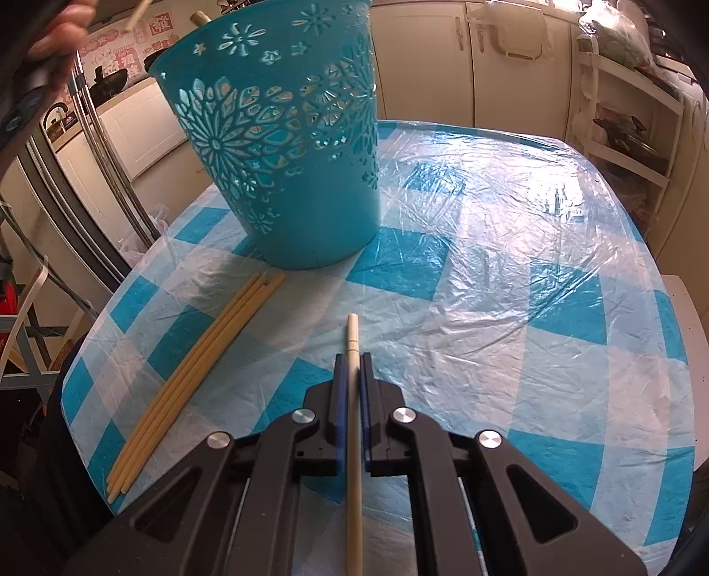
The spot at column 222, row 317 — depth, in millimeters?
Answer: about 163 mm
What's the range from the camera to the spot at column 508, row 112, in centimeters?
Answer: about 69.7 cm
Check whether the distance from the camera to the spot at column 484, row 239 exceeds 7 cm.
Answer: yes
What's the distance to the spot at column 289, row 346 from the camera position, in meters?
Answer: about 0.144 m
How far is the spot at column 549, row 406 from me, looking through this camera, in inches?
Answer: about 3.7 in
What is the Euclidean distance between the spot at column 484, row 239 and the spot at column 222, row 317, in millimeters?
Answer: about 182 mm
